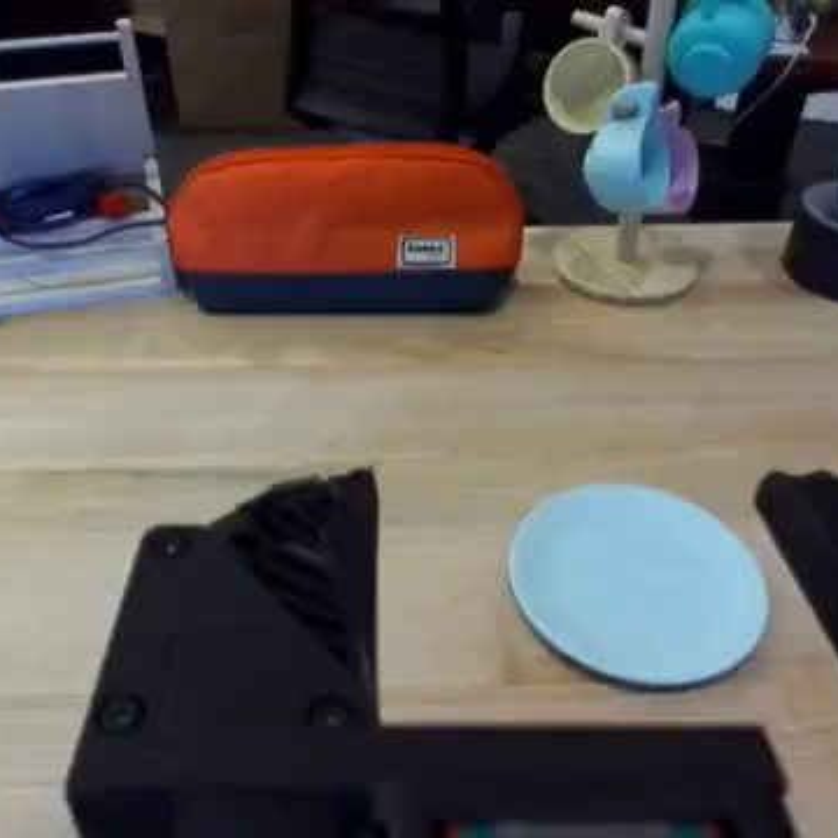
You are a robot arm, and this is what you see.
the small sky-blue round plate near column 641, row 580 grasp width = 11.6 cm.
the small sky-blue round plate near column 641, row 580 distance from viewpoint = 38.9 cm.
